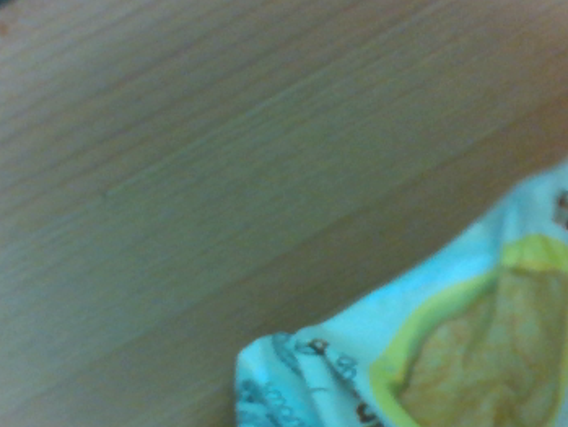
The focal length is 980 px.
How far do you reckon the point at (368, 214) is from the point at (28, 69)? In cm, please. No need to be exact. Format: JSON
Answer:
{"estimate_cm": 9}
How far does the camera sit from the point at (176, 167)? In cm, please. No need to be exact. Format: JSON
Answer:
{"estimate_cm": 24}
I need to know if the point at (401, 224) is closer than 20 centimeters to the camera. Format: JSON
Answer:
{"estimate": false}
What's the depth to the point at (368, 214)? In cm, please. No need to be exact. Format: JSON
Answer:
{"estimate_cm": 25}
